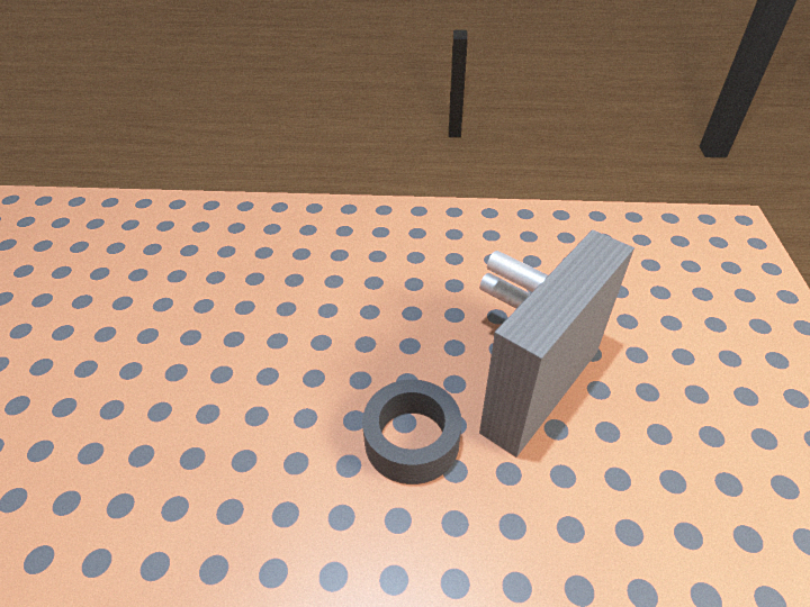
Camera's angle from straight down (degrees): 44 deg
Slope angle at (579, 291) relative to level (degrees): 0 deg
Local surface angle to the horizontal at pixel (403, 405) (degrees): 90 deg
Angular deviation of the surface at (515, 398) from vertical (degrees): 0 deg
